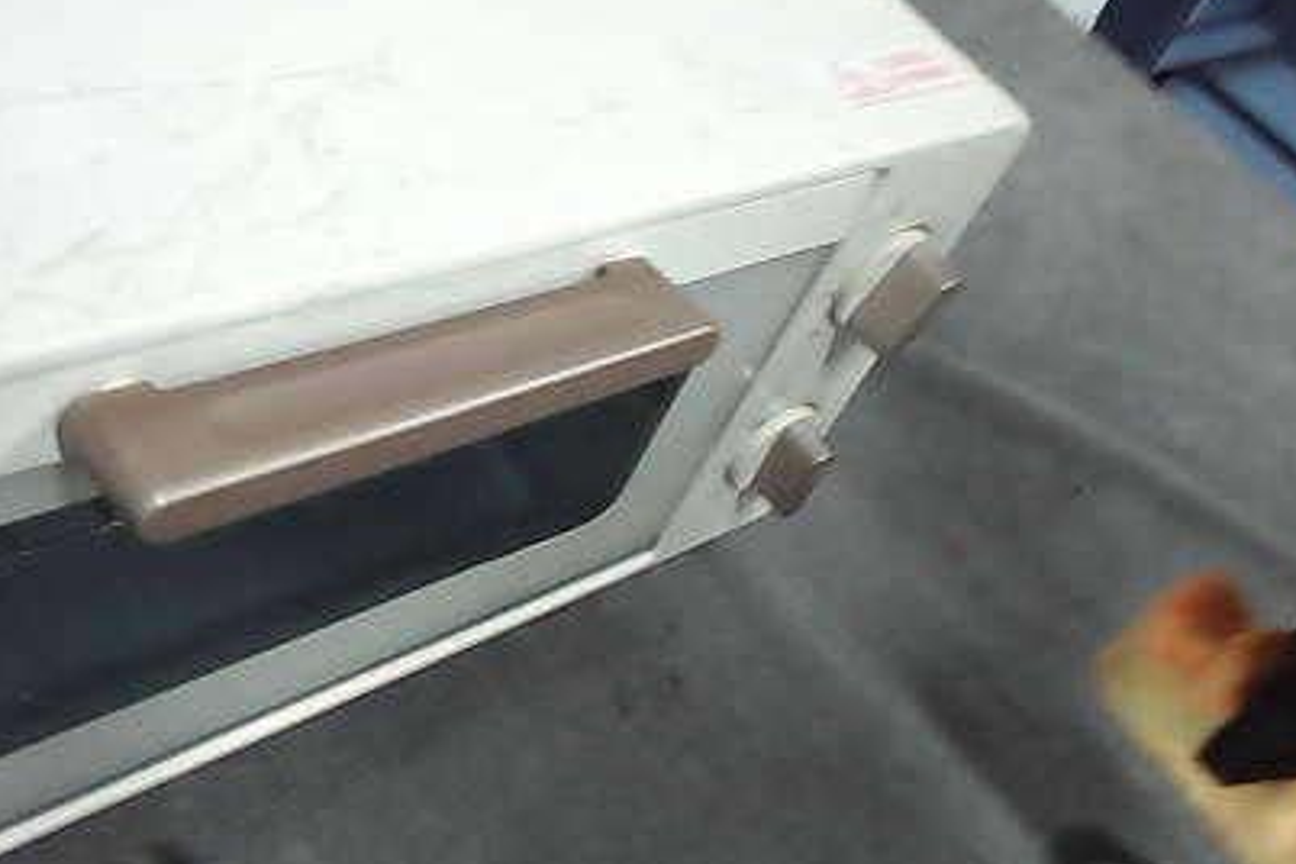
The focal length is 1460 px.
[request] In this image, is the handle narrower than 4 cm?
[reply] yep
